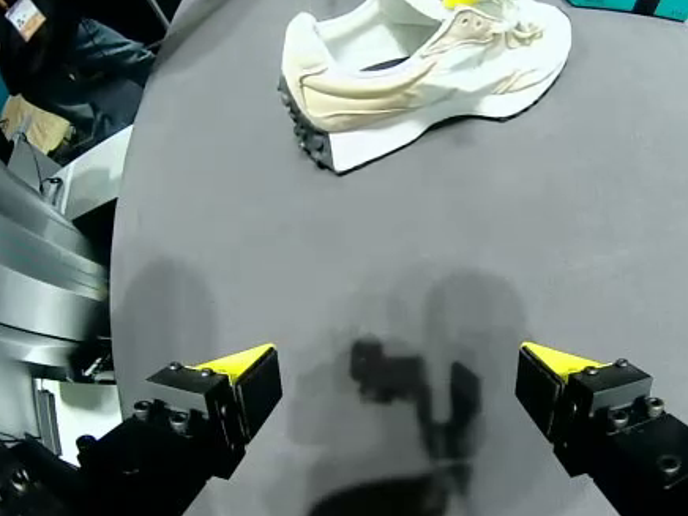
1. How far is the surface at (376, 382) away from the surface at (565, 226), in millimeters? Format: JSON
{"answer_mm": 186}
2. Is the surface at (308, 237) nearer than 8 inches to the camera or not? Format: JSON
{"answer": false}
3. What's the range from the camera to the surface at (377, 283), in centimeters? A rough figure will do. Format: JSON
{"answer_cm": 24}
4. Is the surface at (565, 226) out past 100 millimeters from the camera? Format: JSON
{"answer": true}
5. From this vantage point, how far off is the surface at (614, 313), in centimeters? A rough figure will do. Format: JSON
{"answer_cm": 19}
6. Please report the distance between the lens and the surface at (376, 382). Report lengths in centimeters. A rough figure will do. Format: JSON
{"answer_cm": 22}
